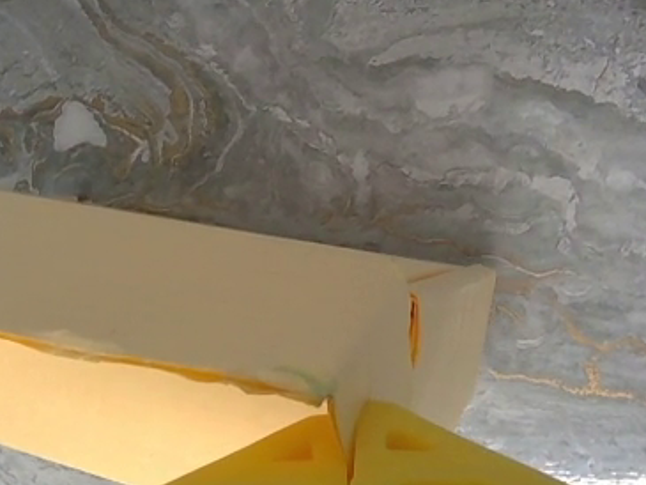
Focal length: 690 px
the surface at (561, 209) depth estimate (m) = 0.208
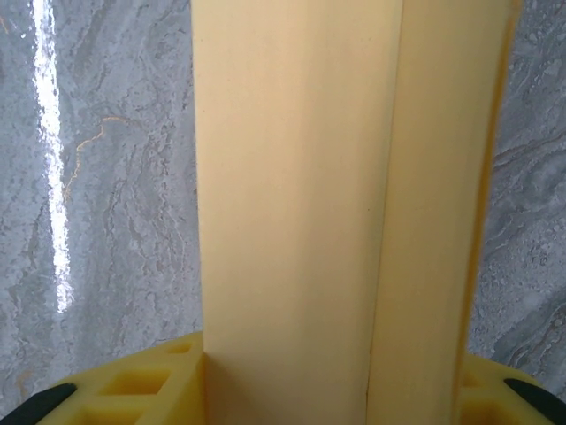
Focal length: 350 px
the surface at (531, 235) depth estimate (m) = 0.206
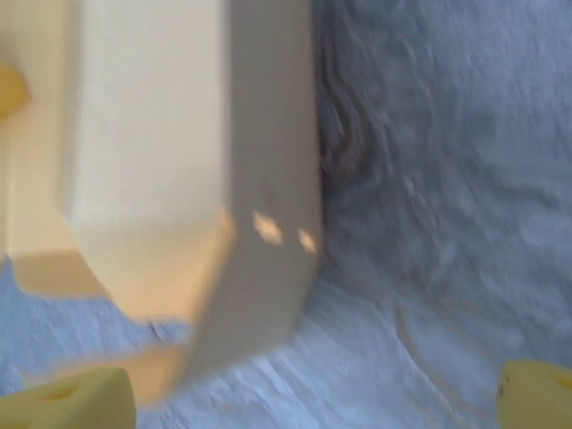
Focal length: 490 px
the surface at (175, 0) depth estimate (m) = 0.120
